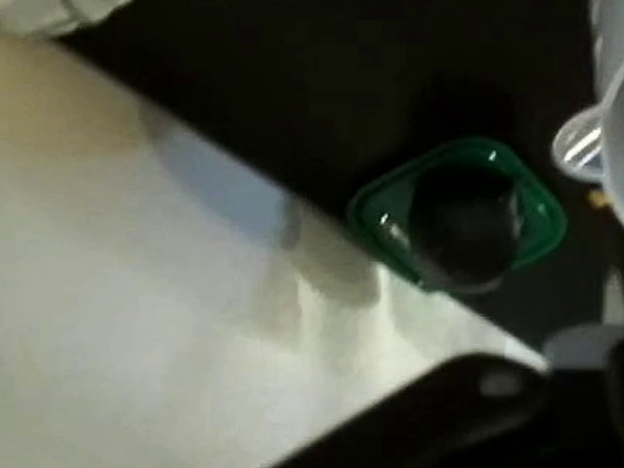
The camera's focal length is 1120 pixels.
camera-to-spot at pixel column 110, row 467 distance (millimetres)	405
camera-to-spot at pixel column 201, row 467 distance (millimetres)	433
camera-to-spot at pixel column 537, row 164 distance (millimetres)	515
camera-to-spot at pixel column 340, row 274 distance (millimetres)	542
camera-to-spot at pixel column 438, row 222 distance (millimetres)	495
